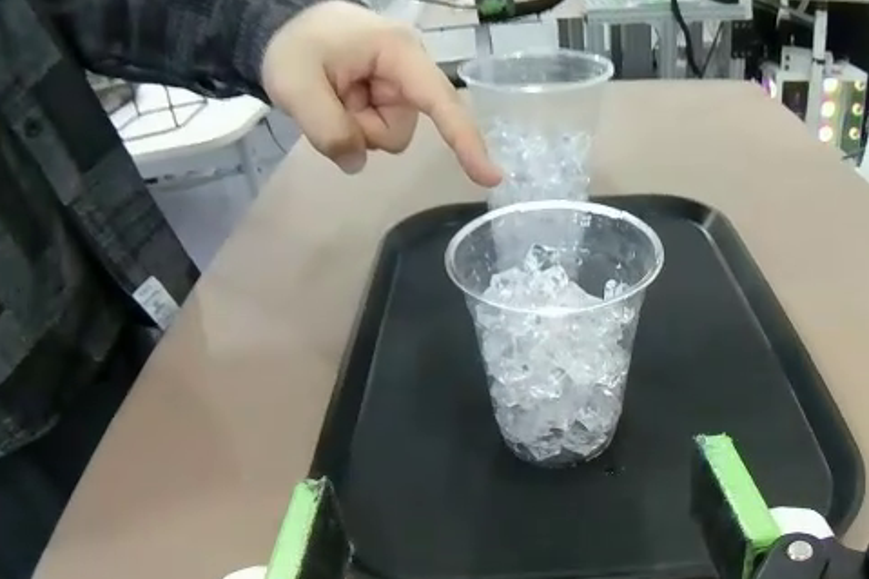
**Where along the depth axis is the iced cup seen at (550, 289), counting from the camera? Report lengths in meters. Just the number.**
0.297

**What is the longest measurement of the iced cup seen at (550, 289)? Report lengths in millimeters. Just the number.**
116

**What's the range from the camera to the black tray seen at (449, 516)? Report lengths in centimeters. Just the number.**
28.9

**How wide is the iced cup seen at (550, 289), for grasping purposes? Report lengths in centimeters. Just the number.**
7.3

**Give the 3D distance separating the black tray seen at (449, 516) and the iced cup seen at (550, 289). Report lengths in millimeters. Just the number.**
115

